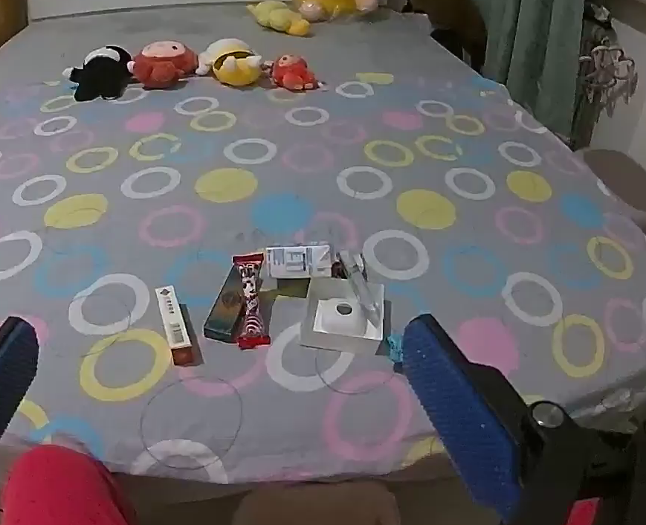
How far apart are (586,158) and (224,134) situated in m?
0.878

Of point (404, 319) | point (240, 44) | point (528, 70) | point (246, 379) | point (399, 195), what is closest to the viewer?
point (246, 379)

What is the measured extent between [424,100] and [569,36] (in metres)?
0.584

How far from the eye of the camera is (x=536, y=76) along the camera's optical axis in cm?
136.6

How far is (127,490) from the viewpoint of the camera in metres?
0.439

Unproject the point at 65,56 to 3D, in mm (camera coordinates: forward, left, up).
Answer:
(1275, 876, 707)

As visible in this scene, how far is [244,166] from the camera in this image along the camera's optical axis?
829 millimetres

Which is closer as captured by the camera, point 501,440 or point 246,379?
point 501,440

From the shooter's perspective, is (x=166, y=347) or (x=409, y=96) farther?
(x=409, y=96)

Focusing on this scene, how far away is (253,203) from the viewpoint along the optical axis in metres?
0.746

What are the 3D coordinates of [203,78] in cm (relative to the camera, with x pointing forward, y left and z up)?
(116.1, 32.2, 51.0)

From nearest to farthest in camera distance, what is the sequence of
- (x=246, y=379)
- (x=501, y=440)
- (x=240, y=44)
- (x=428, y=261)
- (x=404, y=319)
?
1. (x=501, y=440)
2. (x=246, y=379)
3. (x=404, y=319)
4. (x=428, y=261)
5. (x=240, y=44)

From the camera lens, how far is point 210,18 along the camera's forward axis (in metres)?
1.651

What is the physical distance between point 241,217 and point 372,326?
0.297 metres

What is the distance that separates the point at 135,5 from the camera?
1748mm

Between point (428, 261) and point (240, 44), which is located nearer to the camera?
point (428, 261)

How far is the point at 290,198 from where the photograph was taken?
2.521 feet

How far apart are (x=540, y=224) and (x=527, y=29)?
3.006 feet

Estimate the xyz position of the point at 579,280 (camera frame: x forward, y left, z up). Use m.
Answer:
(0.666, -0.425, -0.045)

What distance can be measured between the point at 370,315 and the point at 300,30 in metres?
1.318

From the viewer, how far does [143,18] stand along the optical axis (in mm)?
1654

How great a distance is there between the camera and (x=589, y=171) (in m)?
0.920

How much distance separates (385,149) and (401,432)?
613 mm
